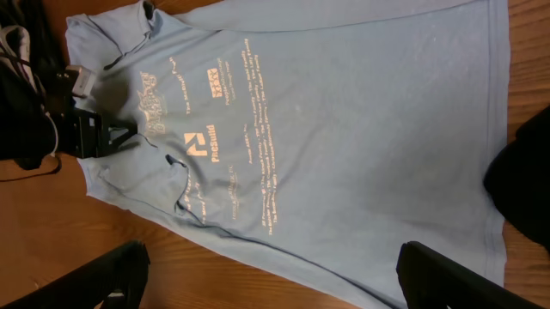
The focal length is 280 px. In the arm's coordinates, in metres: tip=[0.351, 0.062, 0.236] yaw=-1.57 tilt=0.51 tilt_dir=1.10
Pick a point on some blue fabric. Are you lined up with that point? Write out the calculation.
Blue fabric: at (327, 117)
Going straight down, the gripper lands at: (371, 145)
Offset right in the image ≈ -0.051 m
Offset up in the image ≈ 0.029 m
Image right, in the arm's axes = (cos(yaw), sin(yaw)) = (cos(-1.57), sin(-1.57)) = (0.001, -1.000)
Image up, in the arm's axes = (-sin(yaw), cos(yaw)) = (1.000, 0.001)
Move = offset right · image right + offset up · image up = -0.051 · (0.001, -1.000) + 0.029 · (1.000, 0.001) = (0.029, 0.051) m
New position = tip + move = (0.351, 0.062) + (0.029, 0.051) = (0.380, 0.113) m
Distance to move = √(0.029² + 0.051²) = 0.059 m
Lined up (within 0.02 m)? 0.059 ≥ 0.02, so no
